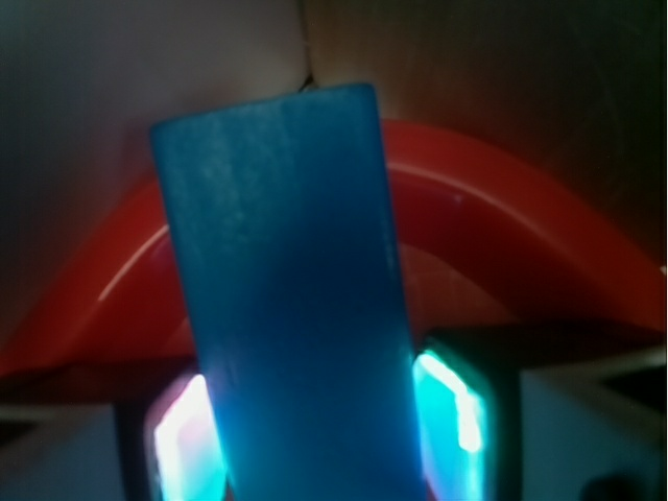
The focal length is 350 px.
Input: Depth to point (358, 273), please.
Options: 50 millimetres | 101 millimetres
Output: 50 millimetres
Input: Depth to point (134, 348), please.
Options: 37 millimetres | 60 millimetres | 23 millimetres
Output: 60 millimetres
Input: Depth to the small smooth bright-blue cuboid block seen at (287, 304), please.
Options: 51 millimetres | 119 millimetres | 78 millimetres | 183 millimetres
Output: 51 millimetres
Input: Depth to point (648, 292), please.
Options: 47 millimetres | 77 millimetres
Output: 47 millimetres
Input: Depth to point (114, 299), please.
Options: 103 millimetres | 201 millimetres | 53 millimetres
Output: 53 millimetres
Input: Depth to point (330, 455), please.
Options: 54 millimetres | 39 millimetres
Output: 54 millimetres
